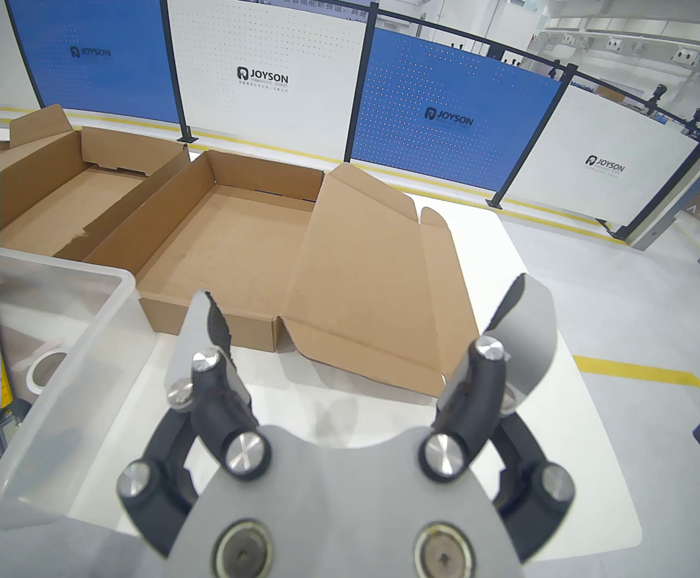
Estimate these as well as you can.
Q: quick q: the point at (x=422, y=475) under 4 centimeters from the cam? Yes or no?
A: No.
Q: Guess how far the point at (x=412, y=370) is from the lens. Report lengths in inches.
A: About 11.2 inches.
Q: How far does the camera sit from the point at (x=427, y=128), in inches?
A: About 82.5 inches.
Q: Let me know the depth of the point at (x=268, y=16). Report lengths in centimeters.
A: About 168.2 centimeters.
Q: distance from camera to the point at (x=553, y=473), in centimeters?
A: About 6.1 centimeters.
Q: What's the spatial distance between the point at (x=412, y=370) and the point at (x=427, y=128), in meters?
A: About 2.310 meters.
